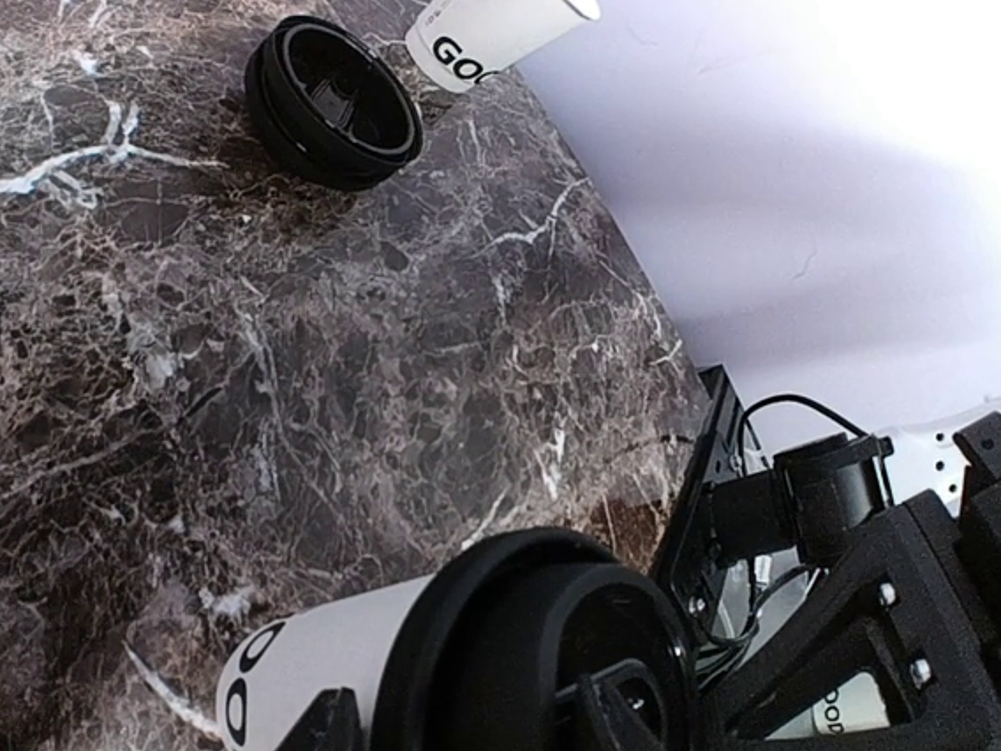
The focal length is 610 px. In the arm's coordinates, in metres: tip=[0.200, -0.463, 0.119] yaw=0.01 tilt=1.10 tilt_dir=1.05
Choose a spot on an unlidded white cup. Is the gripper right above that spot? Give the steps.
Unlidded white cup: pixel (492, 16)
Going straight down, the gripper lands at: (466, 714)
Error right in the image ≈ 0.071 m
Error up in the image ≈ 0.356 m
Image right, in the arm's axes = (cos(yaw), sin(yaw)) = (cos(0.01), sin(0.01)) = (1.000, 0.010)
Image up, in the arm's axes = (-sin(yaw), cos(yaw)) = (-0.010, 1.000)
Move = error right × image right + error up × image up = 0.071 × (1.000, 0.010) + 0.356 × (-0.010, 1.000) = (0.067, 0.357) m
Goal = tip + move = (0.200, -0.463) + (0.067, 0.357) = (0.267, -0.106) m
Distance to move = √(0.067² + 0.357²) = 0.363 m
Lined up (within 0.02 m)? 0.363 ≥ 0.02, so no
